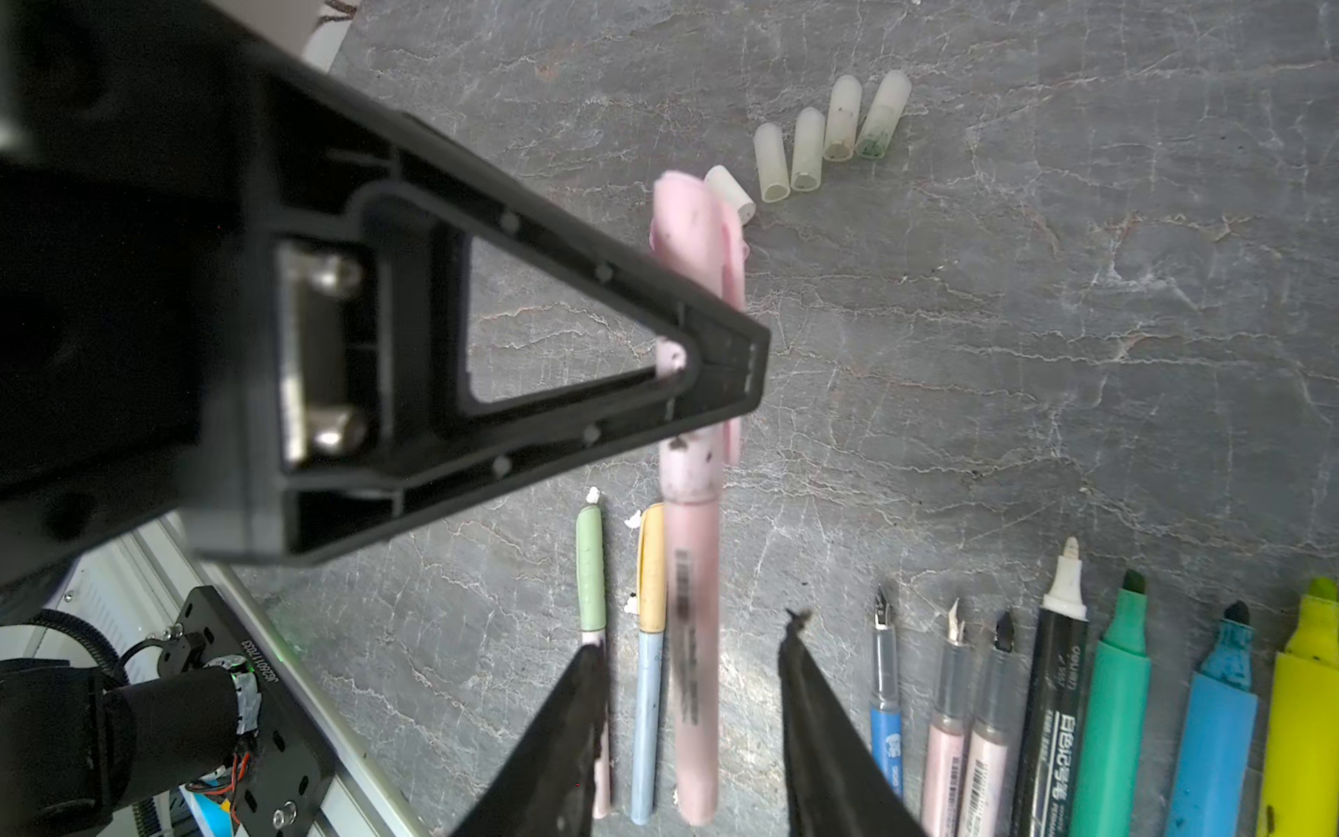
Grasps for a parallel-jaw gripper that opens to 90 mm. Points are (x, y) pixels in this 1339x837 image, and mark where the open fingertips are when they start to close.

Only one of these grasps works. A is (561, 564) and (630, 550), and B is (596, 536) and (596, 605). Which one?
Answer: A

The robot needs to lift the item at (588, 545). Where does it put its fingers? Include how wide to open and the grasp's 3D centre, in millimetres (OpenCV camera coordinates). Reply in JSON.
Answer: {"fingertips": [[569, 571], [623, 569]], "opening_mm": 34, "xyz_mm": [-49, 85, 257]}

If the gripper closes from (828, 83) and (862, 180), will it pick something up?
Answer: Yes

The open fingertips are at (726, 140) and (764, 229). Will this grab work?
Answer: No

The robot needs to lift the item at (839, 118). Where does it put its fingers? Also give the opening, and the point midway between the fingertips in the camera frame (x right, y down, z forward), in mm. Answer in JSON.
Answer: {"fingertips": [[812, 93], [849, 189]], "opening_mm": 61, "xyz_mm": [76, -130, 251]}

